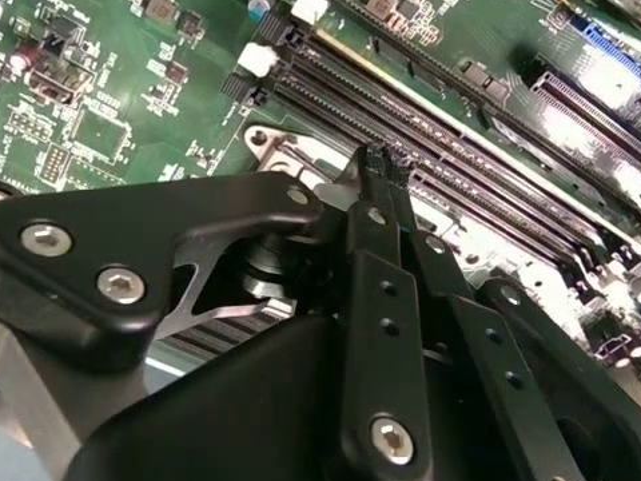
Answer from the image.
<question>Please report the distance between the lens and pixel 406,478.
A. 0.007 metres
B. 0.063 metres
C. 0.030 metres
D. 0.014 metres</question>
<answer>B.</answer>
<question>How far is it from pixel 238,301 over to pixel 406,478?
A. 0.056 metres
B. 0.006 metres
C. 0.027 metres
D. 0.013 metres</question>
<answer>A.</answer>
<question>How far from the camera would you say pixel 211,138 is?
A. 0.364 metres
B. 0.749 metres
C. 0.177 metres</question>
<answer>C.</answer>
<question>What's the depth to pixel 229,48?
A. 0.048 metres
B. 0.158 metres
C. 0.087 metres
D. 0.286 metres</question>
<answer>B.</answer>
